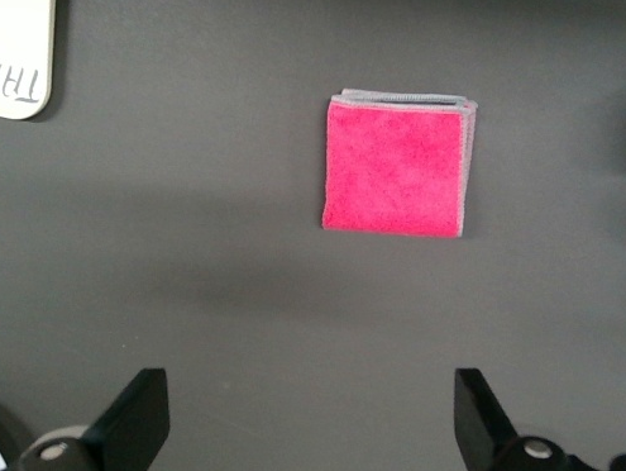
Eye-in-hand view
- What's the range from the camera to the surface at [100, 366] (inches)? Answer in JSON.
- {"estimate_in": 20.5}
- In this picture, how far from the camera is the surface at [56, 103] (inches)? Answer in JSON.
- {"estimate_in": 18.1}
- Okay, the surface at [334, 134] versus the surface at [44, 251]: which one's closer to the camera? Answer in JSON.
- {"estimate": "surface at [334, 134]"}
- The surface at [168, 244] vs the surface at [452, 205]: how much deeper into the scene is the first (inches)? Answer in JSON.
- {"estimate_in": 2.6}
